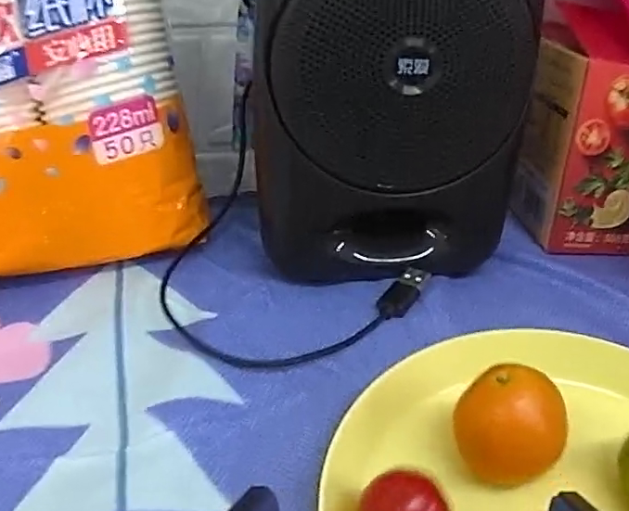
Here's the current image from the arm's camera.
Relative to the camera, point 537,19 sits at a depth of 0.287 m.
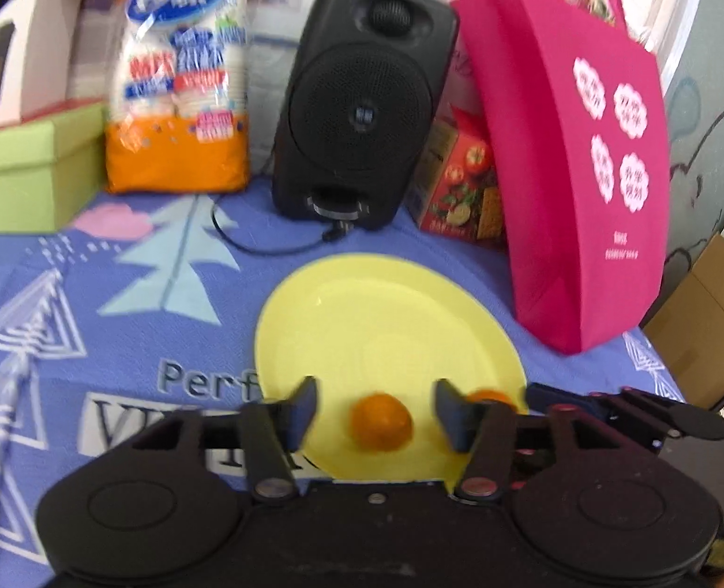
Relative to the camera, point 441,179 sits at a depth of 0.318 m.
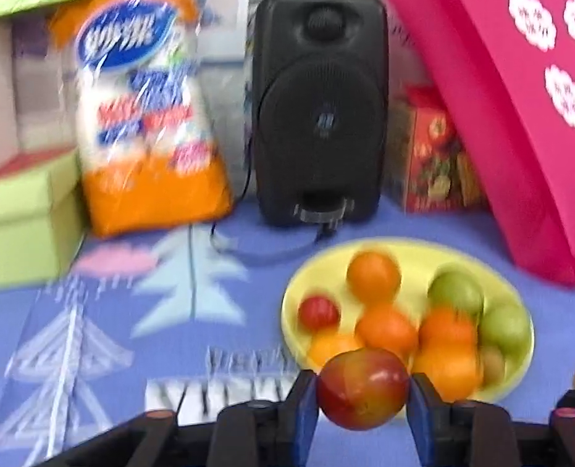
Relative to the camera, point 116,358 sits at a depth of 0.291 m.
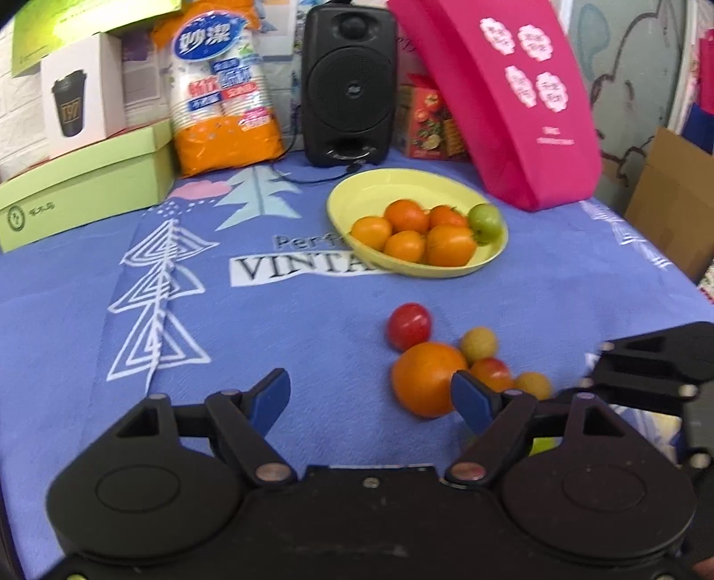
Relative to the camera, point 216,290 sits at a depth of 0.233 m.
